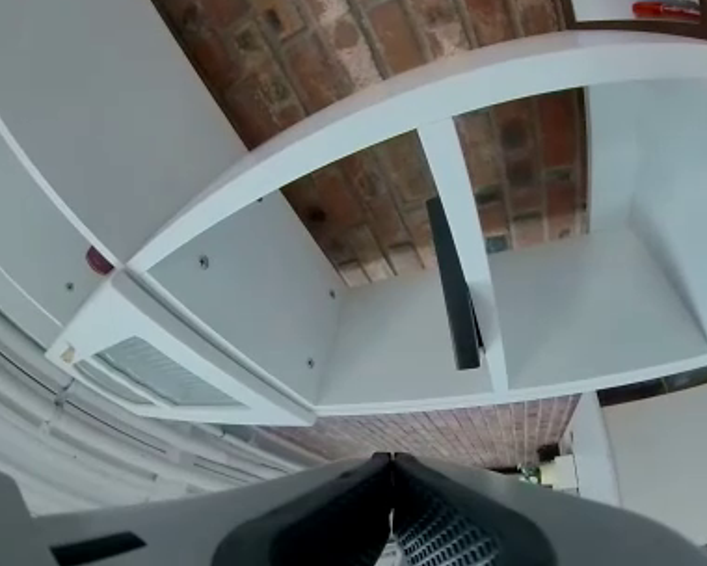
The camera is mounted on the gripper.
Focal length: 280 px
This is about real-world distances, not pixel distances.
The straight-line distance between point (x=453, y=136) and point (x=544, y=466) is 147.9 cm.
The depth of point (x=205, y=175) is 30.2 cm.
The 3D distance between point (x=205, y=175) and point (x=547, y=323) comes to 42.2 cm.
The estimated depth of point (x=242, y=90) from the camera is 37.1 cm.
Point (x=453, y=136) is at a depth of 10.6 cm.
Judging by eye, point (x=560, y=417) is 93.6 cm from the camera.
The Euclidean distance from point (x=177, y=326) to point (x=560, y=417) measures 138.0 cm.
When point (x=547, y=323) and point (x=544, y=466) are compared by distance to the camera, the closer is point (x=547, y=323).
